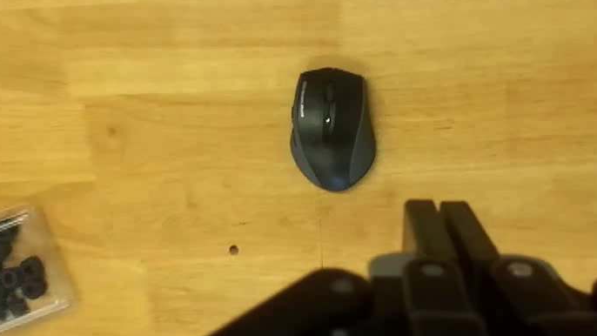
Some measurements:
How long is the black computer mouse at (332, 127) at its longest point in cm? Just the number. 10.3
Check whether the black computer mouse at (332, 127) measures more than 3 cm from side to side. Yep.
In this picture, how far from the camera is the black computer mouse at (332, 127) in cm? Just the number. 51.7
